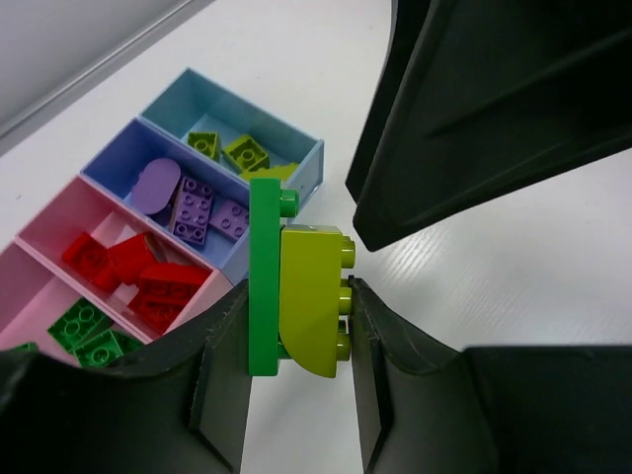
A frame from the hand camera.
Does the point at (x=513, y=152) lie farther from the camera than the point at (x=8, y=126)? Yes or no? -> no
Which is further into the scene, the point at (x=570, y=272) or the point at (x=570, y=68)? Tell me briefly. -> The point at (x=570, y=272) is further.
Let me know the depth of the point at (x=199, y=248). Answer in metres. Tell me briefly. -> I'd estimate 0.389 m.
Looking at this photo, what's the depth of the point at (x=110, y=150) (metres)? Tell me briefly. -> Maybe 0.360 m.
Estimate the real-world distance between the point at (x=106, y=343) and the point at (x=8, y=126). Answer in metres. Tell me briefly. -> Just about 0.322 m.
Find the distance between the point at (x=106, y=343) and the camera. Answer in metres. Tell me briefly. -> Roughly 0.321 m.
